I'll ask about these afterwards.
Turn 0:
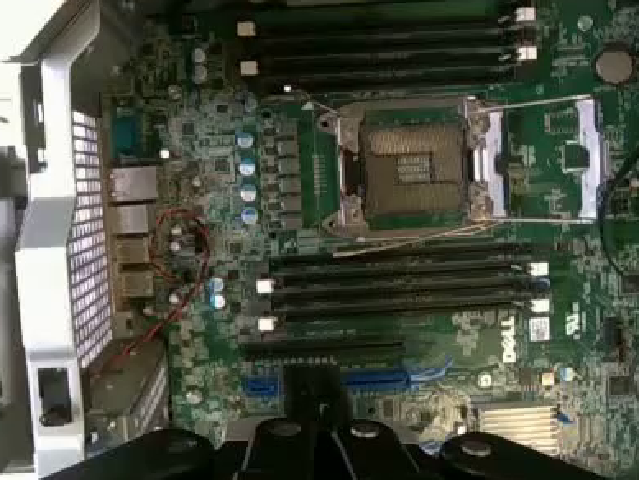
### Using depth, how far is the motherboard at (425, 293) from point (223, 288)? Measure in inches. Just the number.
4.4

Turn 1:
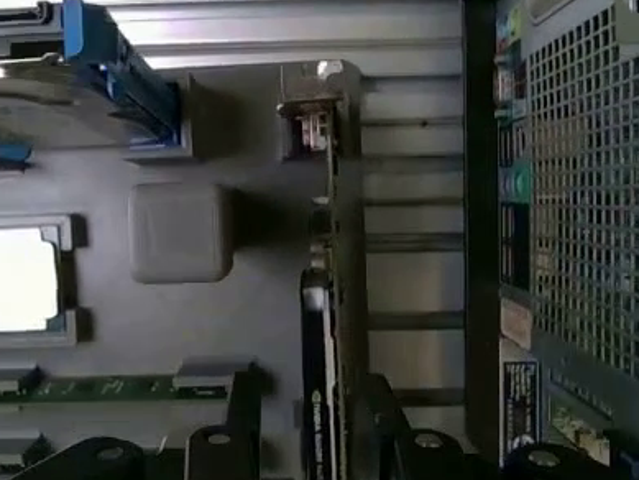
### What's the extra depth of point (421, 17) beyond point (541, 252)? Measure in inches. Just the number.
2.4

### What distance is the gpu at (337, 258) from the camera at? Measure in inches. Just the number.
10.1

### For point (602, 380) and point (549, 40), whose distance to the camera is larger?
point (549, 40)

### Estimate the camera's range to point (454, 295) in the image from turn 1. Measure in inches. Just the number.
13.1

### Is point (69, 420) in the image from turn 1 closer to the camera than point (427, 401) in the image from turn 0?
yes

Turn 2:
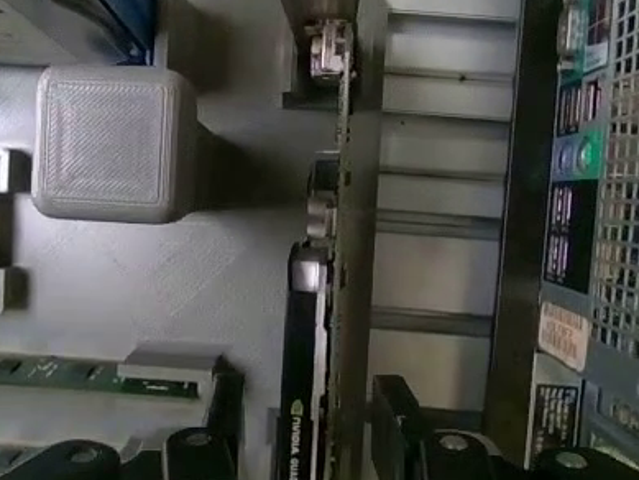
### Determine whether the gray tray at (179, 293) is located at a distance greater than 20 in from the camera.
no

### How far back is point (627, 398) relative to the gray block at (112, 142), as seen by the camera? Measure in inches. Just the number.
2.9

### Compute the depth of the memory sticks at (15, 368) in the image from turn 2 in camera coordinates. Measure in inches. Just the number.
9.5

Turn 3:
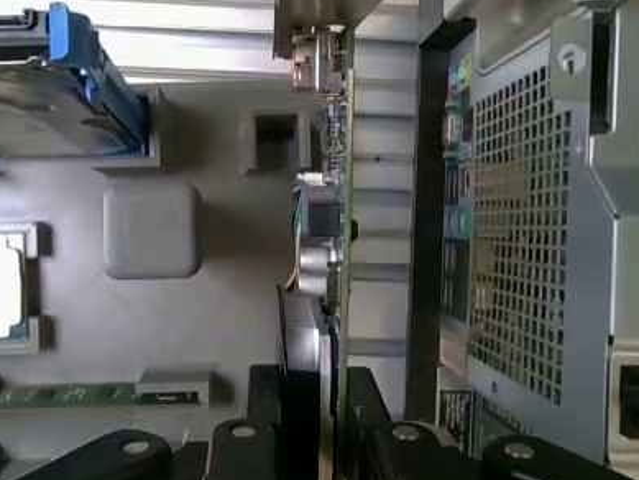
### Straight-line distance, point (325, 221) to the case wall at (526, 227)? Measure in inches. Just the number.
4.4

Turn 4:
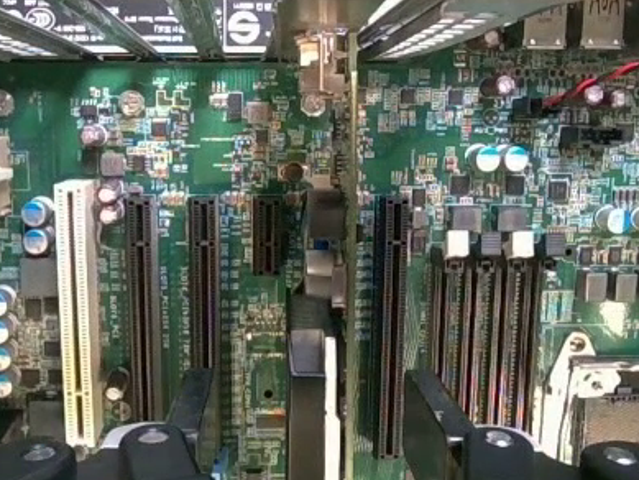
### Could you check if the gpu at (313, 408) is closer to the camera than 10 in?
yes

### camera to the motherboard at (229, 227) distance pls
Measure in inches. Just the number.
8.4

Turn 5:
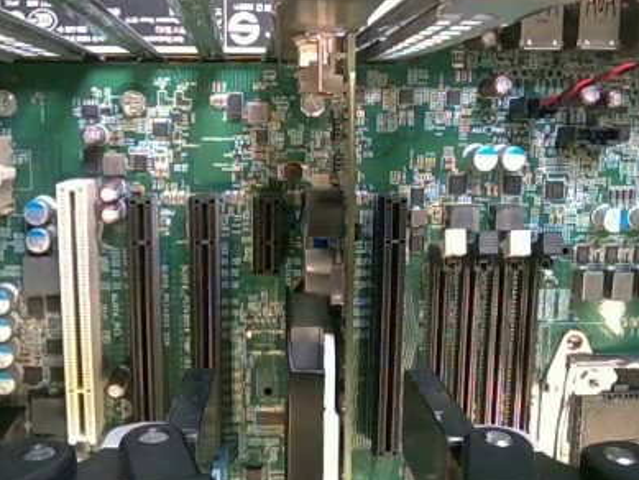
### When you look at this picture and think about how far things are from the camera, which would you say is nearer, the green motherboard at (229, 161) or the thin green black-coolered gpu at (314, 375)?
thin green black-coolered gpu

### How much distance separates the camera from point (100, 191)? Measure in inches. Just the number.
7.9

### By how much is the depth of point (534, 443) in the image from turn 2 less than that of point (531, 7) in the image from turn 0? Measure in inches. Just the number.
3.6

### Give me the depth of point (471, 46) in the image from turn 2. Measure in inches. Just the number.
10.4

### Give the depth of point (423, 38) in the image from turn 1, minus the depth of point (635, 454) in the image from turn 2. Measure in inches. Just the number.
5.7

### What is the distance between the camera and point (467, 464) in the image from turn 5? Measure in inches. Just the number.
4.1

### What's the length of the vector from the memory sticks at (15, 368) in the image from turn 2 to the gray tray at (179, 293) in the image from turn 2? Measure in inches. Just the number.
2.7

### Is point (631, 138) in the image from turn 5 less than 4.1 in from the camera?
no

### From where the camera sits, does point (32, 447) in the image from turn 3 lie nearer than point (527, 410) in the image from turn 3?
no

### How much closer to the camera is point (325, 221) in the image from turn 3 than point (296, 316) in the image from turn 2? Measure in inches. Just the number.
1.3

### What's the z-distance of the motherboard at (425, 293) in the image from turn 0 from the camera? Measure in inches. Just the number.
14.4

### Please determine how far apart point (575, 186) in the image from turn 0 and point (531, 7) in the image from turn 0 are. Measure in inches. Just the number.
3.9

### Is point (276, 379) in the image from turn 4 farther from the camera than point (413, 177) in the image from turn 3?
no

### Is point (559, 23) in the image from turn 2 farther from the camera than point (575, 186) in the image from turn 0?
no

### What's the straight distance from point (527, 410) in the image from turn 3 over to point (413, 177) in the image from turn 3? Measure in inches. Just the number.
5.5

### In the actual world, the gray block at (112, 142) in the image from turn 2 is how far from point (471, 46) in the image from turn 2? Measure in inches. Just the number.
7.4

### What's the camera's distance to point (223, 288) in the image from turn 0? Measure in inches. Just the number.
14.0

